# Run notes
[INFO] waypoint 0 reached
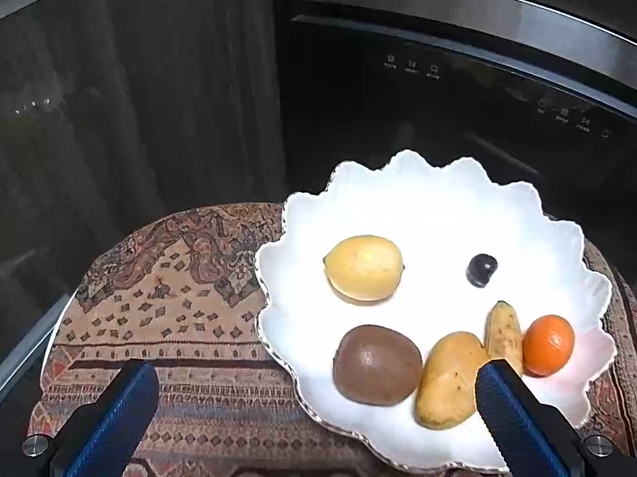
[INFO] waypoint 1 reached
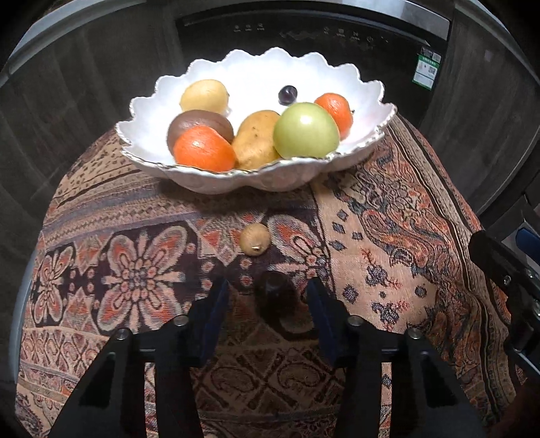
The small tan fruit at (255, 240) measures 2 centimetres across.
